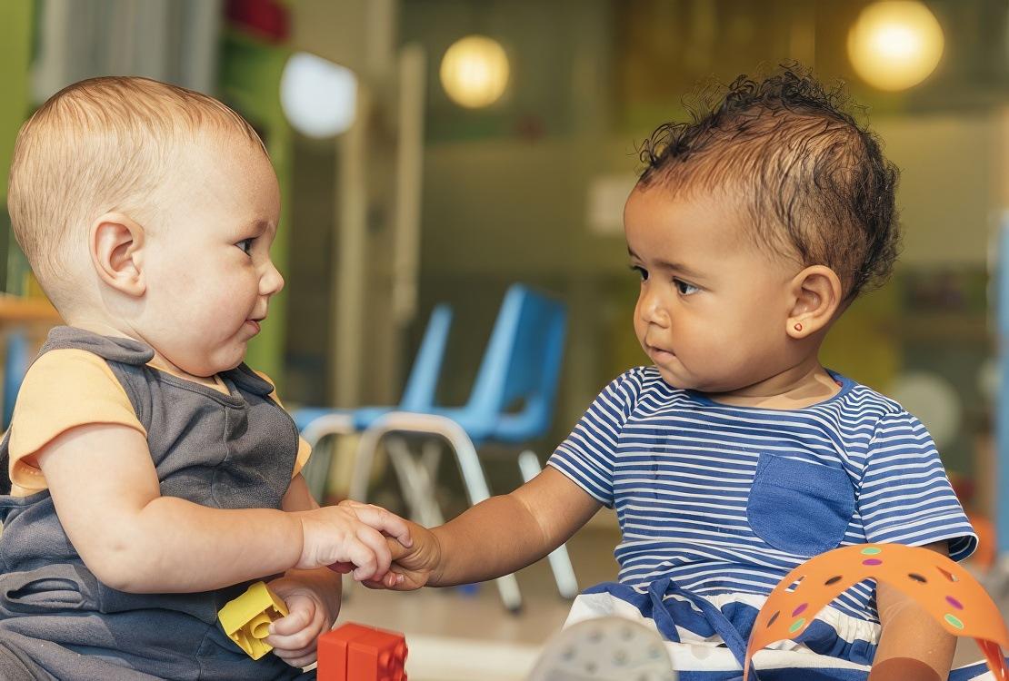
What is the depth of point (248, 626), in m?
0.707
